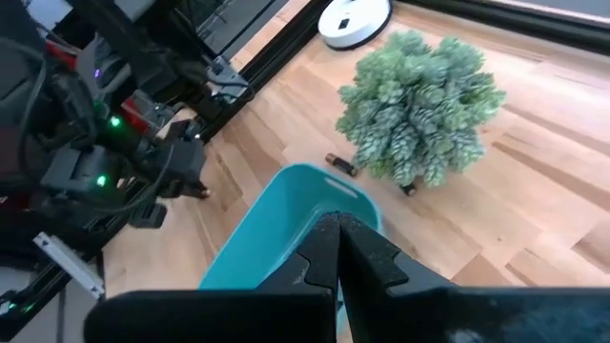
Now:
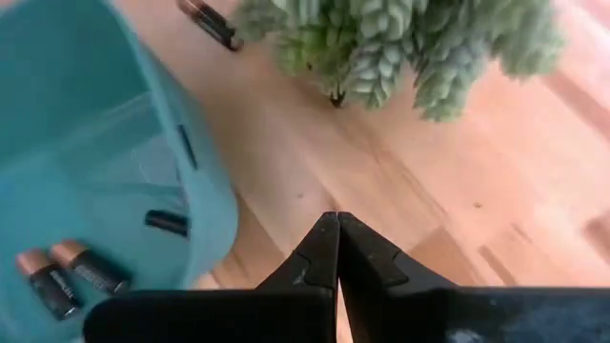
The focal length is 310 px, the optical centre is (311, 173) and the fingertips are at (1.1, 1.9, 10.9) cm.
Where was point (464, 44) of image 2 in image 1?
[435, 156]
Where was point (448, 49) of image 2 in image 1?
[429, 159]
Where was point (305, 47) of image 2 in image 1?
[378, 167]
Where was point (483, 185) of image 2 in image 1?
[501, 227]
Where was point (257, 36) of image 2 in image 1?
[362, 166]
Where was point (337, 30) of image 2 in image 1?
[389, 159]
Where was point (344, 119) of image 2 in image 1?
[413, 202]
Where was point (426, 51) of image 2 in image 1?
[423, 161]
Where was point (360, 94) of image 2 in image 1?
[400, 179]
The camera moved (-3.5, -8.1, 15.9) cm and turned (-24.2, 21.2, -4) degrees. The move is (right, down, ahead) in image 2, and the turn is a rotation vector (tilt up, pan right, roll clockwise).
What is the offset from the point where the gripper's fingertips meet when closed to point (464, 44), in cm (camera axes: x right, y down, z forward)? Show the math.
Match in image 1: (435, 156)
Lens distortion: small
Without the rotation = (435, 156) rotated by (24.2, -21.2, 4) degrees = (325, 24)
Disparity in x = 325 − 464 = -139 px
Pixels from centre = 325 − 311 = 14 px
Depth = (focal length × move right − pixels from centre × move ahead) ÷ disparity = (310 × (-3.5) − 14 × 15.9) ÷ (-139) = (-1085 − 222.6) ÷ (-139) = -1307.6 ÷ (-139) = 9.4 cm
Right of the camera = (x − centre x) × depth ÷ focal length = (464 − 311) × 9.4 ÷ 310 = 4.6 cm
Down from the camera = (y − centre y) × depth ÷ focal length = (44 − 173) × 9.4 ÷ 310 = -3.9 cm
Offset = (right, down, depth) − fingertips = (4.6, -3.9, 9.4) − (1.1, 1.9, 10.9) = (3.5, -5.8, -1.5) cm
Between the fingers? no
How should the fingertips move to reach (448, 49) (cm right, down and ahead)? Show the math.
Match in image 1: (429, 159)
Lens distortion: small
Without the rotation = (429, 159) rotated by (24.2, -21.2, 4) degrees = (319, 26)
Disparity in x = 319 − 448 = -129 px
Pixels from centre = 319 − 311 = 8 px
Depth = (focal length × move right − pixels from centre × move ahead) ÷ disparity = (310 × (-3.5) − 8 × 15.9) ÷ (-129) = (-1085 − 127.2) ÷ (-129) = -1212.2 ÷ (-129) = 9.4 cm
Right of the camera = (x − centre x) × depth ÷ focal length = (448 − 311) × 9.4 ÷ 310 = 4.2 cm
Down from the camera = (y − centre y) × depth ÷ focal length = (49 − 173) × 9.4 ÷ 310 = -3.8 cm
Offset = (right, down, depth) − fingertips = (4.2, -3.8, 9.4) − (1.1, 1.9, 10.9) = (3.1, -5.7, -1.5) cm
Between the fingers? no
